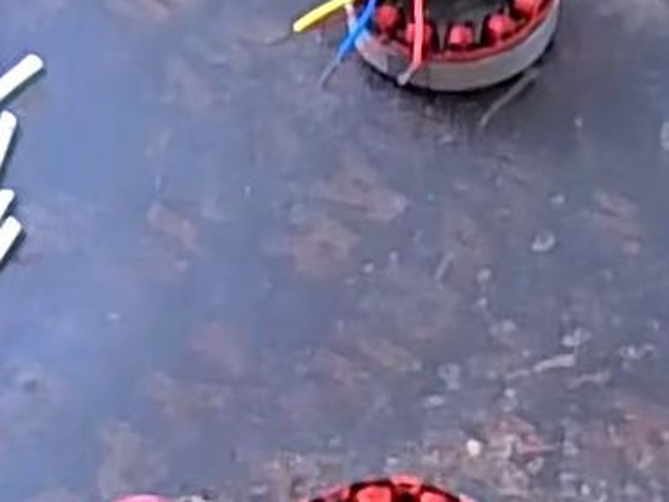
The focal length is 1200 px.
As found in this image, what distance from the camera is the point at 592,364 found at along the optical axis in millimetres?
416

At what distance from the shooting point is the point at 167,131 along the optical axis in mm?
490

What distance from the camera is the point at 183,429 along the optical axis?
0.422 metres

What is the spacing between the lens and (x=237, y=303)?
1.462 ft

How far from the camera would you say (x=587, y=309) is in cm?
42.8

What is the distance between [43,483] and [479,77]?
220mm

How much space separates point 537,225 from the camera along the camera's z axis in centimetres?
44.9

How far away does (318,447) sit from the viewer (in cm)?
41.2

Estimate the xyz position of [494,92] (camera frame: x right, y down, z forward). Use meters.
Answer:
(0.066, -0.065, 0.482)

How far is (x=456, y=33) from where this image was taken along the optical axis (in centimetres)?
46.7

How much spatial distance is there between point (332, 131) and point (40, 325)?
0.438 ft

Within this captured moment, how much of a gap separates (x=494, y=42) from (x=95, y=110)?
165 millimetres

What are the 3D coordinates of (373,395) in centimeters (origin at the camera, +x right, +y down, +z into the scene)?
(1.4, 4.9, 41.9)

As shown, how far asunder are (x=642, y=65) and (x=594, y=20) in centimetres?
3.1

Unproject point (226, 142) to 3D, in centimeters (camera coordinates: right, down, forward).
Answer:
(-4.3, -4.4, 48.7)

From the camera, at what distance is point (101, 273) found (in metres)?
0.458

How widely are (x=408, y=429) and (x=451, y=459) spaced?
18 millimetres
